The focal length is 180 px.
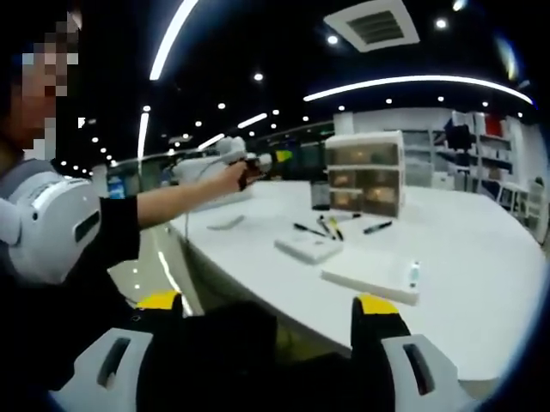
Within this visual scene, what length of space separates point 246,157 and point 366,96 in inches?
211.01

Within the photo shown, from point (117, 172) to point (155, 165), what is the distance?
4.916 feet

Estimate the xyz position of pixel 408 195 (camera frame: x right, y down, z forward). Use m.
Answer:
(0.652, -0.082, 0.675)

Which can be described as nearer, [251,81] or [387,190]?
[387,190]

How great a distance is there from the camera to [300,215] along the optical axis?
566mm

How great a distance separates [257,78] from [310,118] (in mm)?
2616

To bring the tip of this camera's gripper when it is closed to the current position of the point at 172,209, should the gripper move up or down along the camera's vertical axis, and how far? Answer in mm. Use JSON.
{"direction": "up", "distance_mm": 62}

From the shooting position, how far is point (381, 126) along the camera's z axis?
164.06 inches

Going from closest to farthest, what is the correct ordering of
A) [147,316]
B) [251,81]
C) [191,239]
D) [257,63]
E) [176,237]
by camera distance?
[147,316] < [191,239] < [176,237] < [257,63] < [251,81]

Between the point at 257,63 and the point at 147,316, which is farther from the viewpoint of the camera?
the point at 257,63

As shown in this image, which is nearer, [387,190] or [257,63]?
[387,190]

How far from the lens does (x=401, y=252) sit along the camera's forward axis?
259 millimetres

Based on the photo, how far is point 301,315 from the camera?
0.18 meters

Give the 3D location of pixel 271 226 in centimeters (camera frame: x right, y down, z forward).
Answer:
(0.5, 3.8, 50.2)

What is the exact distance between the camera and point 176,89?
271.9 centimetres

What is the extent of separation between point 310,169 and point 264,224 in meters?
5.14

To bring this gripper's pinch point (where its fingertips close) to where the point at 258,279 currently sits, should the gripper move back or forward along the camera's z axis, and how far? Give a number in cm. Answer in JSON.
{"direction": "forward", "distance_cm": 13.5}

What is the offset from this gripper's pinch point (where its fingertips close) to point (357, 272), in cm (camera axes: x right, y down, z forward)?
(10.7, 2.6, 9.1)

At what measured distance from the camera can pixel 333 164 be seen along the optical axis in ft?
1.69

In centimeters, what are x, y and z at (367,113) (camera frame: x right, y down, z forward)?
(295.5, -301.2, 437.1)

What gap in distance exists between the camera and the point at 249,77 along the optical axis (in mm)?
2896

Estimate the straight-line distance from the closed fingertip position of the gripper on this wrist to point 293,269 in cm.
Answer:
15.5

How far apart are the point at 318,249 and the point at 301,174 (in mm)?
5412

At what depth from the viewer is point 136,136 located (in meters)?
4.09

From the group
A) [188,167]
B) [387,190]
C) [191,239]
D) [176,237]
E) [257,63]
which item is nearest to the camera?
[387,190]

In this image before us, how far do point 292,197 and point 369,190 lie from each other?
1.544 ft

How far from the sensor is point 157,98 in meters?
2.78
